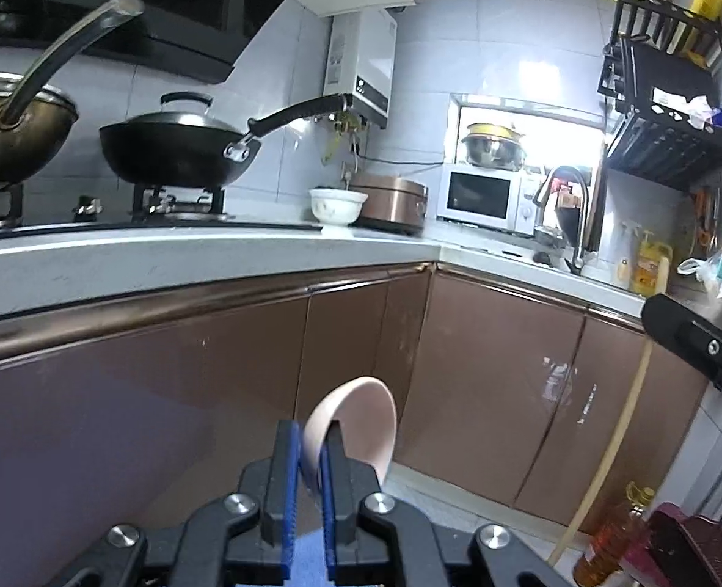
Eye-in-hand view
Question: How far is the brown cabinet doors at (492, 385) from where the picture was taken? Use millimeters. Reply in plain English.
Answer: From the viewpoint of this photo, the brown cabinet doors at (492, 385) is 999 mm away.

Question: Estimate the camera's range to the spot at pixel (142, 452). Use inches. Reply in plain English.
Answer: The estimated depth of the spot at pixel (142, 452) from the camera is 11.9 in.

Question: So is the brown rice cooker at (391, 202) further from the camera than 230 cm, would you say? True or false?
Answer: false

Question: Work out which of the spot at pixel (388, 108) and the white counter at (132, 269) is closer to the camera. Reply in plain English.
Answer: Of the spot at pixel (388, 108) and the white counter at (132, 269), the camera is closer to the white counter at (132, 269).

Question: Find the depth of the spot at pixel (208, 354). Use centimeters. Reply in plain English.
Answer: From the viewpoint of this photo, the spot at pixel (208, 354) is 36.8 cm away.

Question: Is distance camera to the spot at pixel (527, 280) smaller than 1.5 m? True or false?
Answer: true

